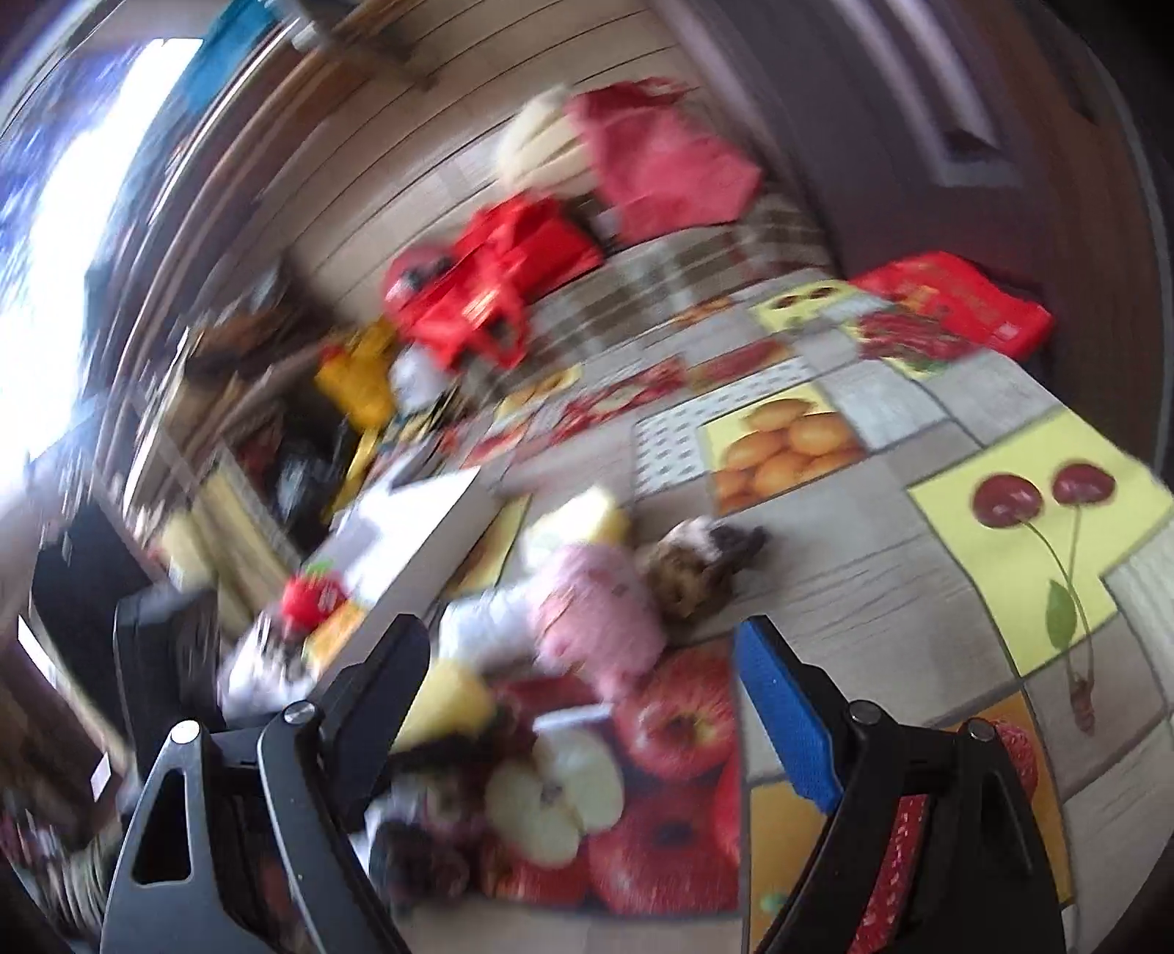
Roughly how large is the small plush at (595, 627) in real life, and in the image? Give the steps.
Real size ≈ 7.1 cm
Edges: (569, 544), (618, 699)
Size in the image = √((618 − 569)² + (699 − 544)²) = 163 px
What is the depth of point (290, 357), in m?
0.92
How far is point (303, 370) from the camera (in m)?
1.08
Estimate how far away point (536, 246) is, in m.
0.72
